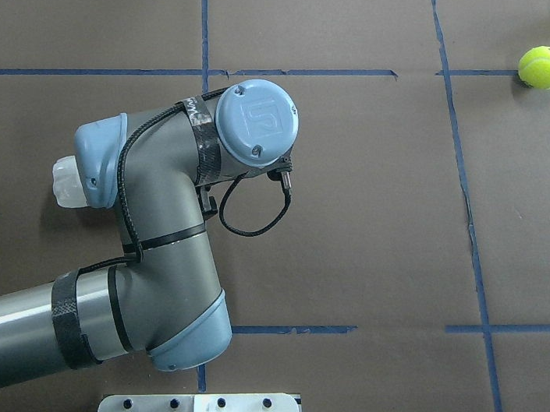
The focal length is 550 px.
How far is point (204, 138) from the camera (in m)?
0.474
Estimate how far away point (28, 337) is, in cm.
44.0
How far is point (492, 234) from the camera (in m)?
0.805
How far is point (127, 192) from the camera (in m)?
0.458
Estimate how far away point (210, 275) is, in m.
0.464
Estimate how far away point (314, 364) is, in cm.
74.1
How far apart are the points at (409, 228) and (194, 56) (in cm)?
43.2
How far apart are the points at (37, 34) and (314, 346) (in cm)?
66.3
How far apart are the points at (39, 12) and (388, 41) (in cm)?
59.8
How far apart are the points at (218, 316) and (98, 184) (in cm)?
14.9
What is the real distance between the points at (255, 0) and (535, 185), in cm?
53.4
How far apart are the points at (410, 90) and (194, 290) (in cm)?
59.0
